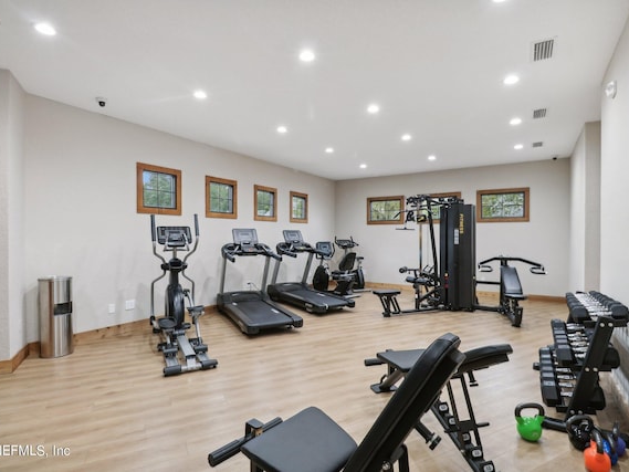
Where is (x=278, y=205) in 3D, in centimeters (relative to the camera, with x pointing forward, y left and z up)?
(779, 83, 70)

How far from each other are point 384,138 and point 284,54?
10.1ft

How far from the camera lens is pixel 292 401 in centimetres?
279

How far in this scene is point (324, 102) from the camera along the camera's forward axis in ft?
14.1

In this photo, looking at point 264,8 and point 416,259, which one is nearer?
point 264,8

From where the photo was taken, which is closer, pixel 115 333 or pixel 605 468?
pixel 605 468

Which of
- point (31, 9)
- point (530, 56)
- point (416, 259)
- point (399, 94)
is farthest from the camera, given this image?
point (416, 259)

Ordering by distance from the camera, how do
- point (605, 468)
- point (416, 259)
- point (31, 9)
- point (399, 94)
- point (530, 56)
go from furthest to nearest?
point (416, 259)
point (399, 94)
point (530, 56)
point (31, 9)
point (605, 468)

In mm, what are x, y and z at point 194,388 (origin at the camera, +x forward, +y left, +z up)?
(3016, 1066, -1346)

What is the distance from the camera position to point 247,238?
605 cm

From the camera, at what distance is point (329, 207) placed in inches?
385

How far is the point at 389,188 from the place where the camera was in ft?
30.2

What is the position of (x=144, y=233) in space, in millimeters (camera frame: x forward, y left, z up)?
(5075, 2545, 32)

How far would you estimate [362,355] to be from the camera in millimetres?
3950

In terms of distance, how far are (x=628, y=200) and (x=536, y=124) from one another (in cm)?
304

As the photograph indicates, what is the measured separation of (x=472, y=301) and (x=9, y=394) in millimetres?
6485

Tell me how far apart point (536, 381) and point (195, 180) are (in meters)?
5.35

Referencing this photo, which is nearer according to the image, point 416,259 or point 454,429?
point 454,429

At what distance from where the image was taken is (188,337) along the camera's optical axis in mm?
4448

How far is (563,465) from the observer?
206 centimetres

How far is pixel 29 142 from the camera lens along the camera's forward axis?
3.90m

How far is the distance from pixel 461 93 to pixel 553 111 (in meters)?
1.55

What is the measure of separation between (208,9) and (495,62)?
8.66 ft
